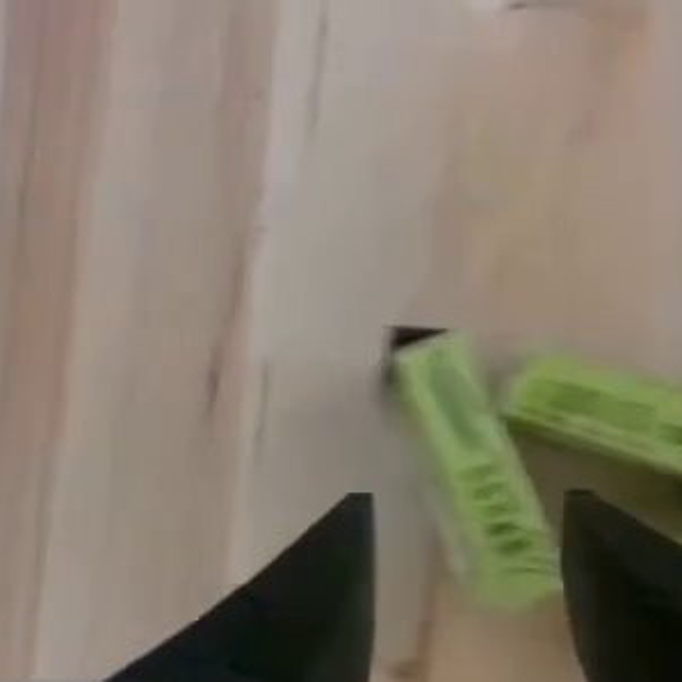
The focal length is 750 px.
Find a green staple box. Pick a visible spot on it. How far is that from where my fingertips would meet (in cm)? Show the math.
Where the fingertips would meet: pixel (489, 536), depth ≈ 10.9 cm
Green staple box: pixel (500, 546), depth ≈ 13.2 cm
Forward = object depth − fingertip depth = 13.2 − 10.9 = 2.3 cm
Right of the fingertips ≈ 0.4 cm
Down from the fingertips ≈ 0.6 cm
Straight-line distance = √(forward² + right² + down²) = √(2.3² + 0.4² + 0.6²) = 2.4 cm
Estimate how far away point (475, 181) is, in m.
0.171
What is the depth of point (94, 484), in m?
0.172
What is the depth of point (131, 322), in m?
0.176
